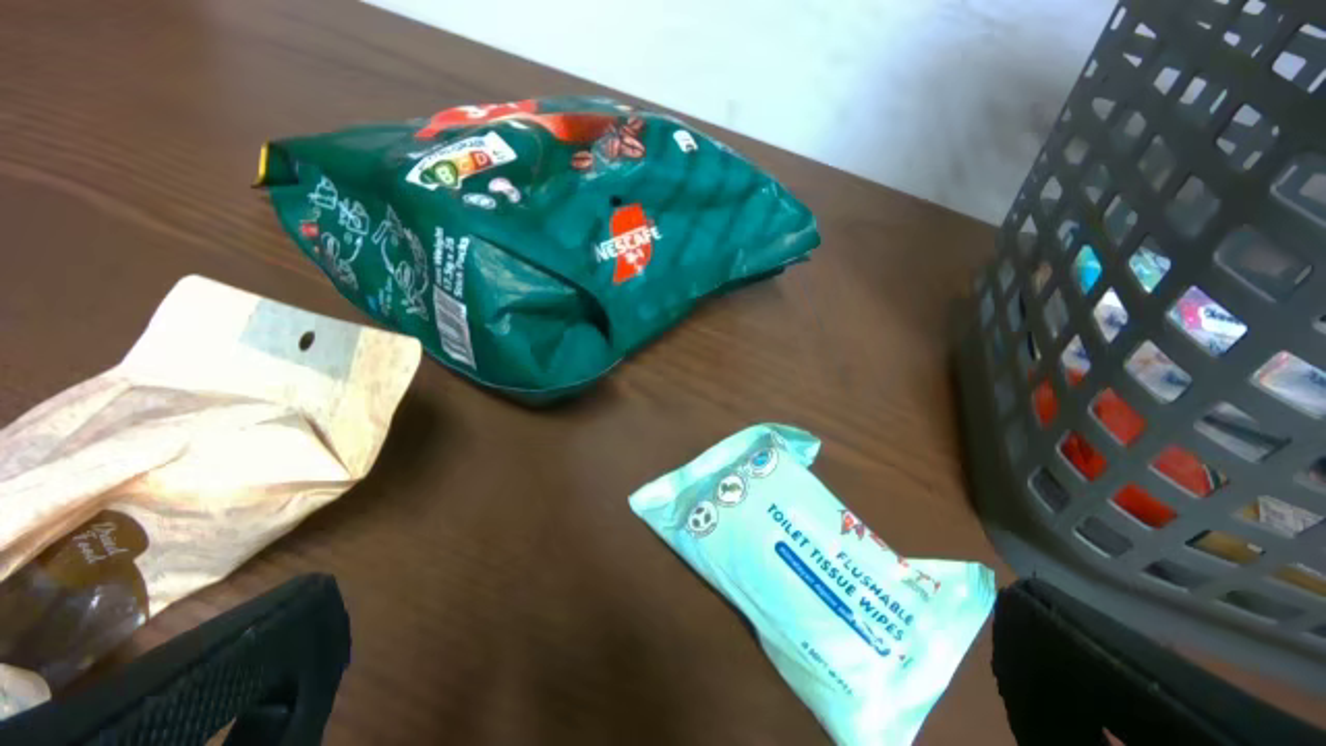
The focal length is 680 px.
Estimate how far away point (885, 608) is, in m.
0.219
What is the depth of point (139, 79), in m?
0.414
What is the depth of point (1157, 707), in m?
0.063
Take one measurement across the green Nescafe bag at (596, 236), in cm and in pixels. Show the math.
Physical size ≈ 22.9 cm
Opposite edges: (335, 285), (796, 199)
Size in the image = √((796 - 335)² + (285 - 199)²) = 469 px
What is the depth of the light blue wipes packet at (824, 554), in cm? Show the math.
Physical size ≈ 11.5 cm
Opposite edges: (724, 439), (942, 689)
Size in the image = √((942 - 724)² + (689 - 439)²) = 332 px
Distance from the camera = focal length × physical size / size in the image = 680 × 11.5 / 332 = 23.6 cm
